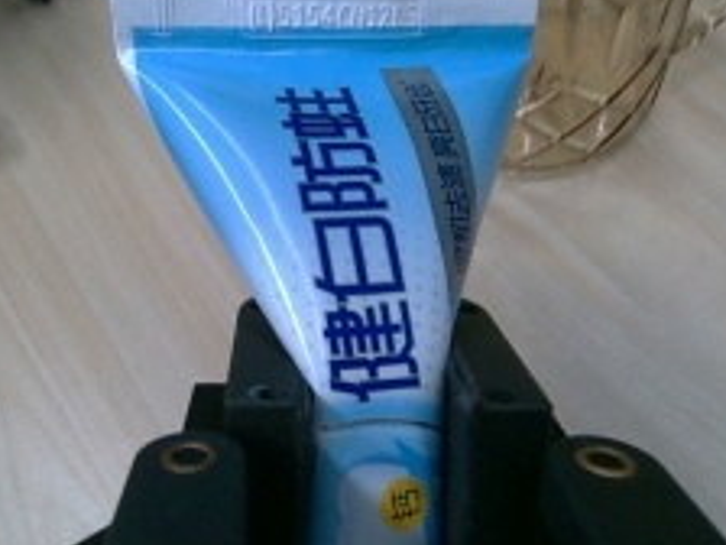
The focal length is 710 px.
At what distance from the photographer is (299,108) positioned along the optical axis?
3.53 inches

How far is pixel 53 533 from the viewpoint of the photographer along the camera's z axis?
0.185 meters

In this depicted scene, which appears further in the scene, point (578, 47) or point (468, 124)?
point (578, 47)

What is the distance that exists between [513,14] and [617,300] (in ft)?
0.374

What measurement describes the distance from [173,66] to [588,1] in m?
0.111

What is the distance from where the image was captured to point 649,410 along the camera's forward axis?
0.180m

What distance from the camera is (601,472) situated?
0.228ft

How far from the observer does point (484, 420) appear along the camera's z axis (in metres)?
0.073

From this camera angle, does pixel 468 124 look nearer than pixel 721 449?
Yes

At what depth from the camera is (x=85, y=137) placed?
25.3cm

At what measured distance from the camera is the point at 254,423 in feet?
0.242

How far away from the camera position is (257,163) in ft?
0.282

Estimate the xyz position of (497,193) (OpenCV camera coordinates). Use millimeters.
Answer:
(39, -24, 216)

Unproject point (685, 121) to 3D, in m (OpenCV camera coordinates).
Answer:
(0.094, -0.044, 0.218)

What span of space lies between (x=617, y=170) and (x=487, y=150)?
0.133 metres

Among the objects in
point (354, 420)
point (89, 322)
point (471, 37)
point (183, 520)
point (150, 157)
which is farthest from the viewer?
point (150, 157)

